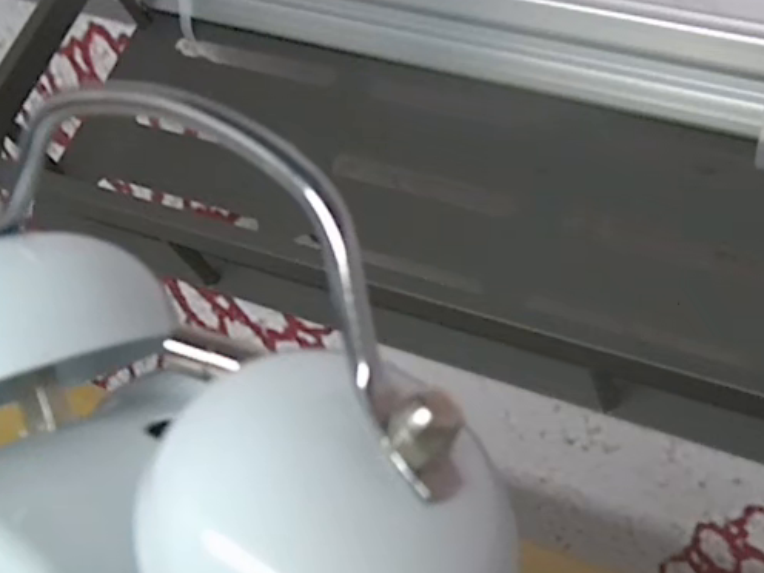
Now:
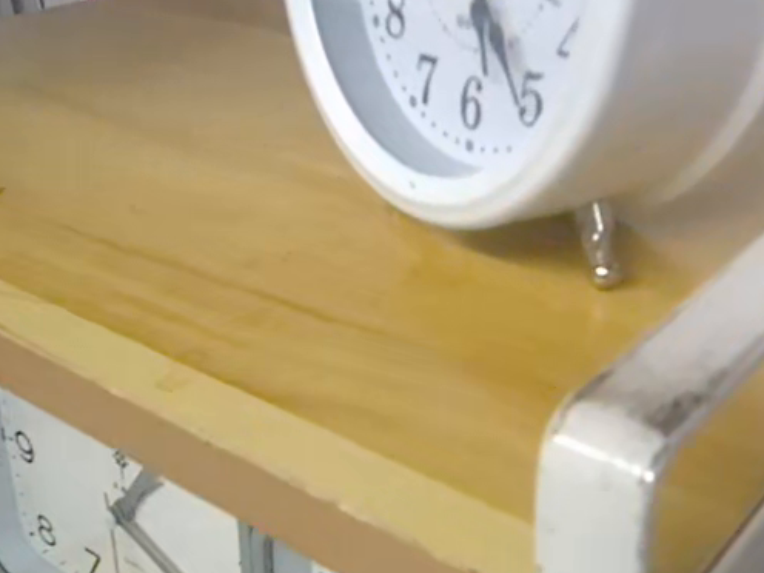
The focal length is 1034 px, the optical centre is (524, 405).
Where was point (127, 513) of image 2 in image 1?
out of view
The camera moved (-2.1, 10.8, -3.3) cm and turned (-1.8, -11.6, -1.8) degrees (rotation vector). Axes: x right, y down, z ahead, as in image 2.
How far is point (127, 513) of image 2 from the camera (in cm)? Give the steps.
Match in image 1: out of view, so can't triangulate
Estimated depth ≈ 31.6 cm
